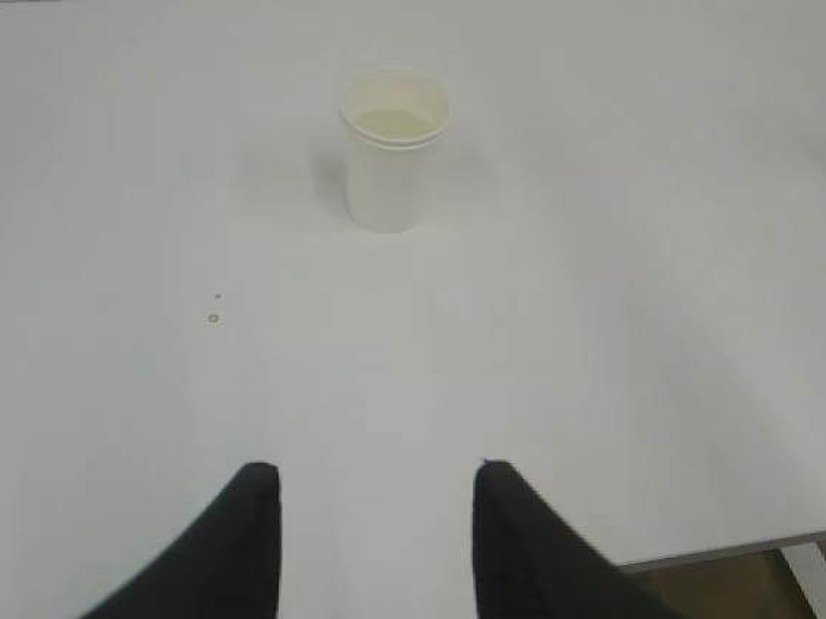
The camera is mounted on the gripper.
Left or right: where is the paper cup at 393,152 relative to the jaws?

right

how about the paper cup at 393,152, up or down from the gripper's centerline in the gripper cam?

up

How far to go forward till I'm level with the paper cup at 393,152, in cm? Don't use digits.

thirty-four centimetres

